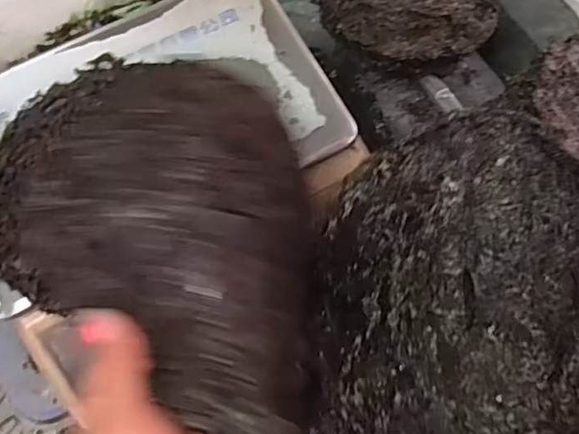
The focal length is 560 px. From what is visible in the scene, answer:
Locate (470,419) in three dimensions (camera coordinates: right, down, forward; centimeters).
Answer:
(9.3, 10.3, 29.4)

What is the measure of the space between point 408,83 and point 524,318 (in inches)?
14.68

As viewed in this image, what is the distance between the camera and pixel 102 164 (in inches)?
11.55

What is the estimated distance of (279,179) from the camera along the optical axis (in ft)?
1.162

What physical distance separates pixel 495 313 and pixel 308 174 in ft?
0.688

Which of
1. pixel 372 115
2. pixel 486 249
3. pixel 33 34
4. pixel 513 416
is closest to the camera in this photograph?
pixel 513 416

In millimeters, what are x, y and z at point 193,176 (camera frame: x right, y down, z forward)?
(-49, -22, 296)

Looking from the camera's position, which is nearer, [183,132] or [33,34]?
[183,132]

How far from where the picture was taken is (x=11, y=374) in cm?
56.9

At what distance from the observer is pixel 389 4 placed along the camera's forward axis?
0.606 metres

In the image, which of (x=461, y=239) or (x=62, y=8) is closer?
(x=461, y=239)

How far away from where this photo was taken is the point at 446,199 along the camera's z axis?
346 mm

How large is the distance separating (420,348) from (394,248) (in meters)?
0.065

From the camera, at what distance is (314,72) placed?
50.1cm

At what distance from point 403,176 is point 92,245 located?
7.74 inches

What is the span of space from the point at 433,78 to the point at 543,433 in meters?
0.415

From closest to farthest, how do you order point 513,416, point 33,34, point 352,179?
point 513,416, point 352,179, point 33,34

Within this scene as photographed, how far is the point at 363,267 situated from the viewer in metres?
0.370

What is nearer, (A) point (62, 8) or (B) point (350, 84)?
(B) point (350, 84)

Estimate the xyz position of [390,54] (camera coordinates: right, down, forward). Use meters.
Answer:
(0.107, -0.172, 0.576)

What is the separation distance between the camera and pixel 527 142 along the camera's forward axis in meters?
0.325

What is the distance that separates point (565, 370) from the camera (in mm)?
276

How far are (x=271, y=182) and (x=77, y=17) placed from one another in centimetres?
63.3
